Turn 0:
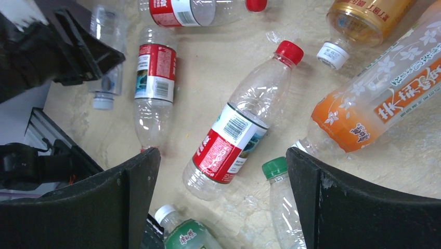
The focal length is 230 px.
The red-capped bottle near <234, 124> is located 12.1 cm from the end effector's fingertips.
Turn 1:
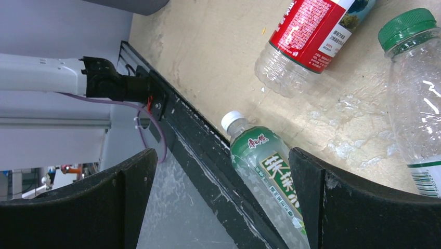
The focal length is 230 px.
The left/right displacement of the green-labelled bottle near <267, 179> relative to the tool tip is 4.4 cm right.
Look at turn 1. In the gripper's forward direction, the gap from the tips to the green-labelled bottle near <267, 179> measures 1.7 cm.
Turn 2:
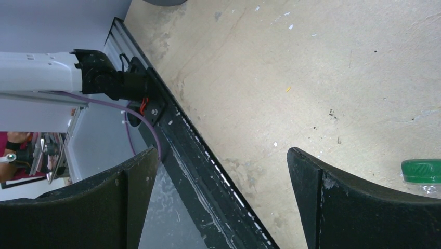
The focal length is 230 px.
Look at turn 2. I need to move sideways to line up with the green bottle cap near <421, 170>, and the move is 16.3 cm right.
